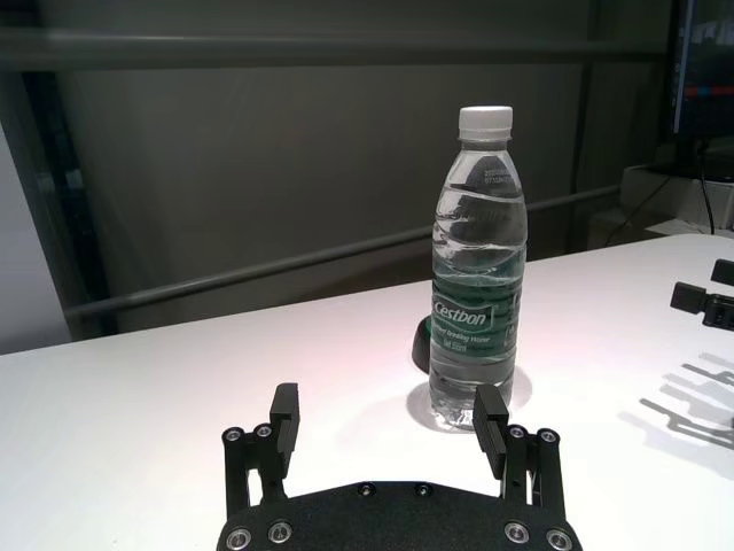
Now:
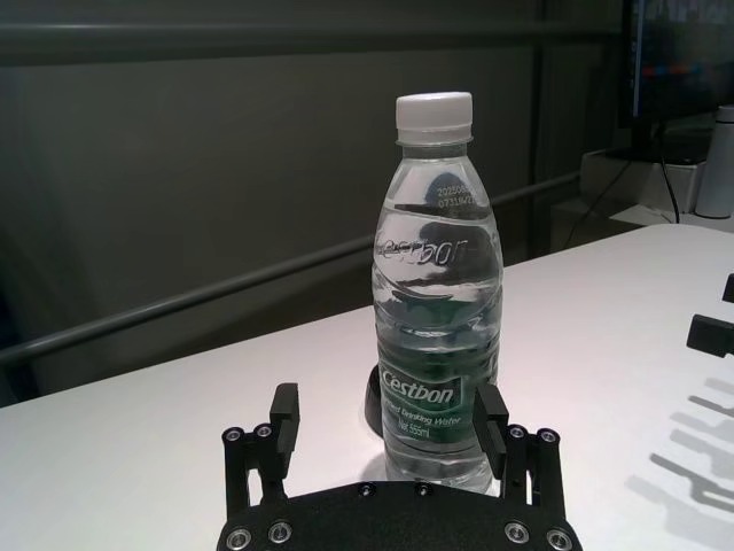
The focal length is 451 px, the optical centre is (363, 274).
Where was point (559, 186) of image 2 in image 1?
[599, 197]
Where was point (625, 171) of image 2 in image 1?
[665, 186]
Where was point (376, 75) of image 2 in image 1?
[432, 83]
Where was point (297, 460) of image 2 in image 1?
[357, 383]
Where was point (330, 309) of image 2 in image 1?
hidden
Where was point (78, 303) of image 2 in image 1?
[159, 269]
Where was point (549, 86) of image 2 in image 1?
[596, 101]
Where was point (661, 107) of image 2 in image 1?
[704, 125]
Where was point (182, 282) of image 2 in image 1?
[246, 259]
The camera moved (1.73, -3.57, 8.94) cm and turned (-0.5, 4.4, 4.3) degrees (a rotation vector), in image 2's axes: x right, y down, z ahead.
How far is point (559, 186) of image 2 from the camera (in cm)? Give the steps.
Same point in image 1: (599, 197)
Lens distortion: small
Without the rotation = (599, 197) rotated by (0.5, -4.4, -4.3) degrees = (551, 180)
Parallax in x = 551 − 559 = -8 px, too small to triangulate
Depth by eye ≈ 120.1 cm
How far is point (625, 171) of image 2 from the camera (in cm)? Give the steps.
Same point in image 1: (665, 186)
Lens distortion: small
Without the rotation = (665, 186) rotated by (0.5, -4.4, -4.3) degrees = (611, 166)
Parallax in x = 611 − 625 = -14 px
Pixels from centre = 611 − 363 = 248 px
Depth = (focal length × move right − pixels from centre × move ahead) / parallax = (451 × 1.73 − 248 × 8.94) / (-14) = (780.23 − 2217.12) / (-14) = -1436.89 / (-14) = 102.6 cm
